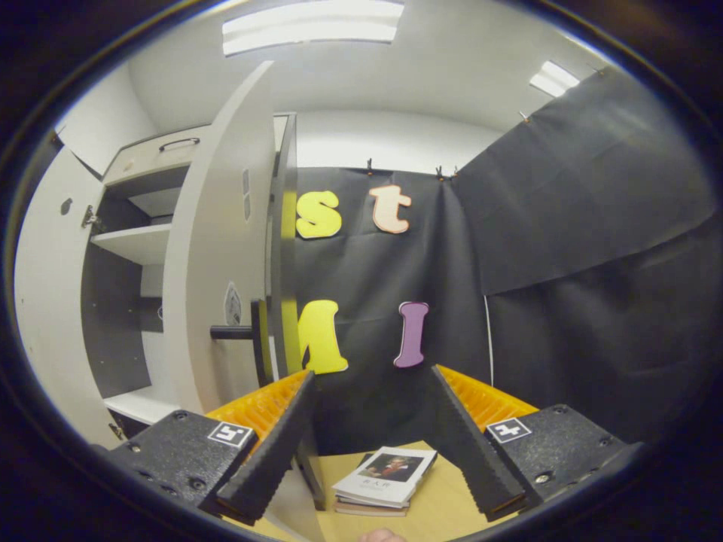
Relative to the camera, the spot at 315,141 sits at a depth of 1128 mm.
Looking through the camera, the spot at 510,141 is about 700 mm away.
Along the optical axis, the spot at 511,122 is offset behind the spot at 363,212 by 378 mm.
Of the spot at 394,284 and the spot at 497,120, the one in front from the camera's view is the spot at 394,284.
By my estimate, the spot at 384,256 is 893 mm from the camera.
The spot at 510,141 and the spot at 384,256 sit about 771 mm from each other.
